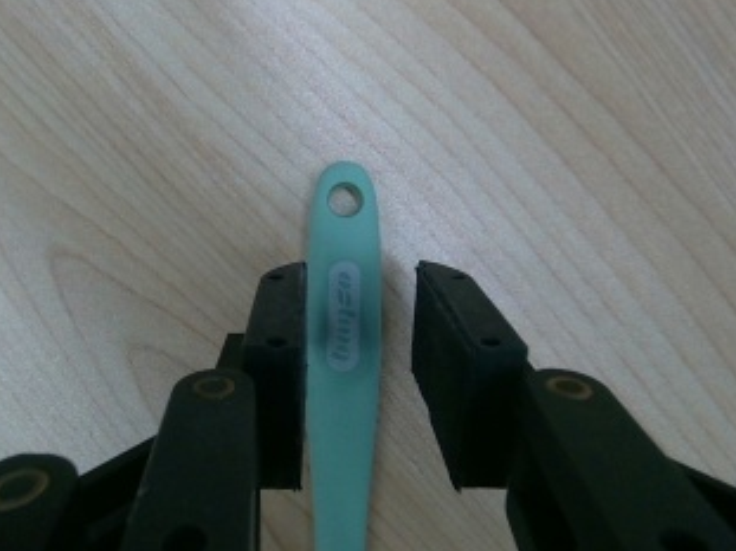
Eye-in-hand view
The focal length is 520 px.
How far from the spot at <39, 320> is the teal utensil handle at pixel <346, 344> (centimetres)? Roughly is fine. approx. 8 cm
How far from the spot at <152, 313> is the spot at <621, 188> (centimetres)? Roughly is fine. approx. 12 cm
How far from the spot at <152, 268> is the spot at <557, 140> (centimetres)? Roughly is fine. approx. 10 cm
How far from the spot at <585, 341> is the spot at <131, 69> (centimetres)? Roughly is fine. approx. 13 cm
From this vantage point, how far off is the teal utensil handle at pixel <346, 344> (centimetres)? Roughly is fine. approx. 10 cm
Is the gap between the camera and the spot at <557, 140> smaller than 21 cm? yes
